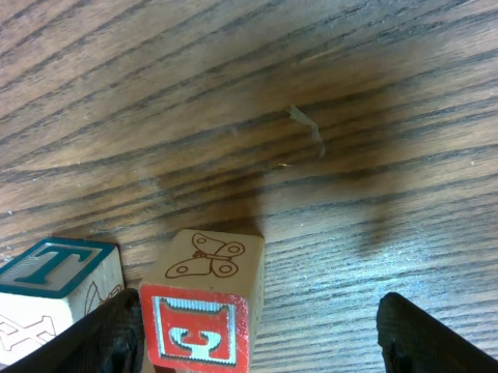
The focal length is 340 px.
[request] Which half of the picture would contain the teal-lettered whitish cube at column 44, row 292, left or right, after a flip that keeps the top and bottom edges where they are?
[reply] Right.
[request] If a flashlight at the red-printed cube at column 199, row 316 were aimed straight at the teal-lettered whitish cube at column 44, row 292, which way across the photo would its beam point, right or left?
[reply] Left.
